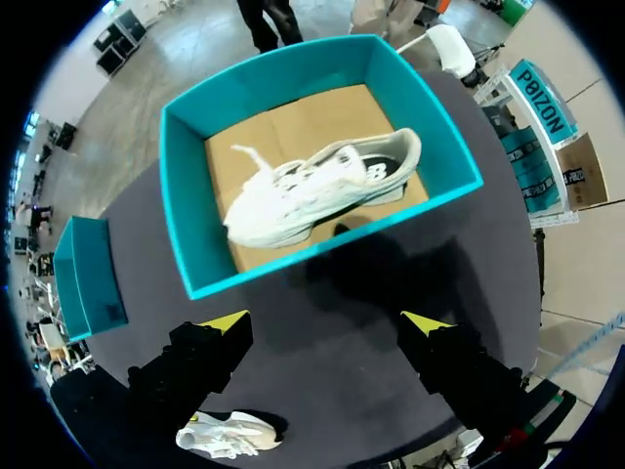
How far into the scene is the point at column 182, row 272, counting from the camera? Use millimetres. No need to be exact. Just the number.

187

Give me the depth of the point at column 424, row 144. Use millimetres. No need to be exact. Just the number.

271

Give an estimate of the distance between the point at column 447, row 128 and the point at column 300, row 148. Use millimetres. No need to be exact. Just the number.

241

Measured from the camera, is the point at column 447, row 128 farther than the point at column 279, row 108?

no

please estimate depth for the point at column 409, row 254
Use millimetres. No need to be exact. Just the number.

327

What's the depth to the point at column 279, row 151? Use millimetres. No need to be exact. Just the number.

332

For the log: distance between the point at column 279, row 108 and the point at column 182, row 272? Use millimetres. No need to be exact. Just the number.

333

